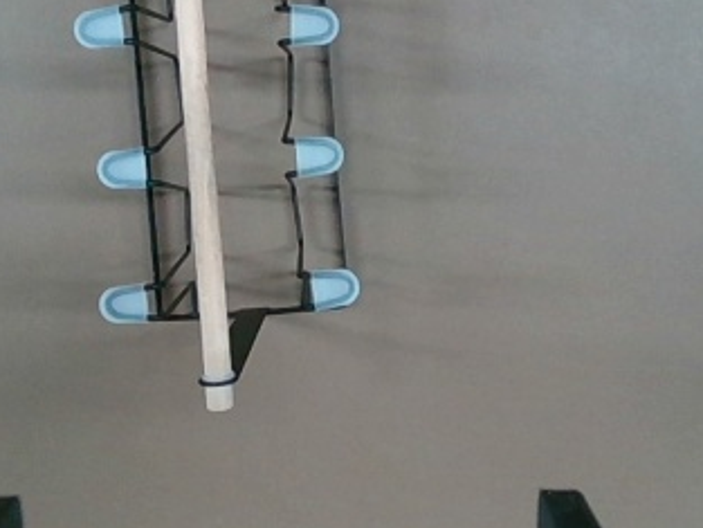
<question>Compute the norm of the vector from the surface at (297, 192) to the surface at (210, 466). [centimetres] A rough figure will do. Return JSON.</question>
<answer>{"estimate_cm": 21}</answer>
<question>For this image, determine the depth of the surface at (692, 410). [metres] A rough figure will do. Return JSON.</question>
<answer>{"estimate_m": 0.63}</answer>
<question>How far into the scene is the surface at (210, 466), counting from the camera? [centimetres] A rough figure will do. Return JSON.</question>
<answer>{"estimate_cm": 63}</answer>
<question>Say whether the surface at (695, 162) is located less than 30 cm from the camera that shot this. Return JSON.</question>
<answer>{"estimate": false}</answer>
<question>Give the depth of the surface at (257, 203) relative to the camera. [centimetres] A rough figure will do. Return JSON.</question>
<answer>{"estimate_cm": 60}</answer>
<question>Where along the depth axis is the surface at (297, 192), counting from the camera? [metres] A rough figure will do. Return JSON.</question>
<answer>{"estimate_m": 0.60}</answer>
